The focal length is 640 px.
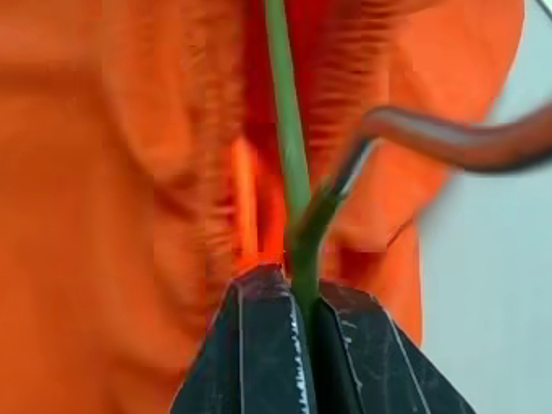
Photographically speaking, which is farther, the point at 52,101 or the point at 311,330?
the point at 52,101

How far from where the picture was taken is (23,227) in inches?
8.72

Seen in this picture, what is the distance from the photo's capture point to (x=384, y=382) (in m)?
0.066

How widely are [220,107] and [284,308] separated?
5.4 cm

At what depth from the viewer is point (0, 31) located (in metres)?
0.250

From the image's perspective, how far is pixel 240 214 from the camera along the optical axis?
0.115m

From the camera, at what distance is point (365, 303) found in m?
0.078

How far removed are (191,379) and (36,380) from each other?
0.152 metres

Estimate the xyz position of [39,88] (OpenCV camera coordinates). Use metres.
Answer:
(-0.089, -0.045, 0.242)

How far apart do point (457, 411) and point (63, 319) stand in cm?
17.1

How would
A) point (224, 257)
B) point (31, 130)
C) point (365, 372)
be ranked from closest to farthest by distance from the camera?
1. point (365, 372)
2. point (224, 257)
3. point (31, 130)

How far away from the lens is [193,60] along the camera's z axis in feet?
0.402

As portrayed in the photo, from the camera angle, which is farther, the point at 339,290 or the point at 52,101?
the point at 52,101

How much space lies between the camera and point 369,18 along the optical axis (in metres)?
0.123

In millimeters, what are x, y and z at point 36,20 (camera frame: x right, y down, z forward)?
(-96, -75, 257)

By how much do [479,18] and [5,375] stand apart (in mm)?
220

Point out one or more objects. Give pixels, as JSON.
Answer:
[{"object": "thin grey-green wire hanger", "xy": [280, 75]}]

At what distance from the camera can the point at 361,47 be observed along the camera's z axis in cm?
12.4
